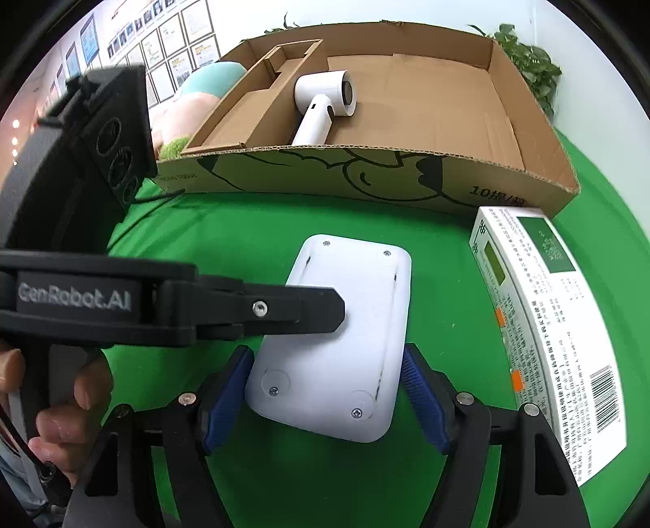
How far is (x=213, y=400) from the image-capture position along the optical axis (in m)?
0.071

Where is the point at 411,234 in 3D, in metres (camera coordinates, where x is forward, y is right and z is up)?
(0.169, 0.063, 0.033)

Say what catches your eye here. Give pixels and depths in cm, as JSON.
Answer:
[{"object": "white hair dryer", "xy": [325, 101], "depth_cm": 20.2}, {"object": "open cardboard box", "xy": [406, 178], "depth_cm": 15.1}]

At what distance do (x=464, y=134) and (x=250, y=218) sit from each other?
9.17 inches

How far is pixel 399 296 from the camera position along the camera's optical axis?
11.3 cm

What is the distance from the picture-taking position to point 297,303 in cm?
8.5

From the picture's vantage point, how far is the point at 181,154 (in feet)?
0.620

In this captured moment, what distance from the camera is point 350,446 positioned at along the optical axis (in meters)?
0.100

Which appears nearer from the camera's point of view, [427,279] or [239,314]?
[239,314]

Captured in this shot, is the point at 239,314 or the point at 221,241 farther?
the point at 221,241

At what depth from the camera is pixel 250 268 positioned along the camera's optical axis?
172mm

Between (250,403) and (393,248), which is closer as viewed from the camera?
(250,403)

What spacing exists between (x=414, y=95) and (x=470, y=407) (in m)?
0.326

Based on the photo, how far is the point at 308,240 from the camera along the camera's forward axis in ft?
0.449

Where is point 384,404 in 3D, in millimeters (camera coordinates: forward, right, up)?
(89, 24, -50)

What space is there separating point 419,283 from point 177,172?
9.40 inches

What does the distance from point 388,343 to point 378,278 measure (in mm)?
33

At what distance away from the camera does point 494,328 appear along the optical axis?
12.0 cm
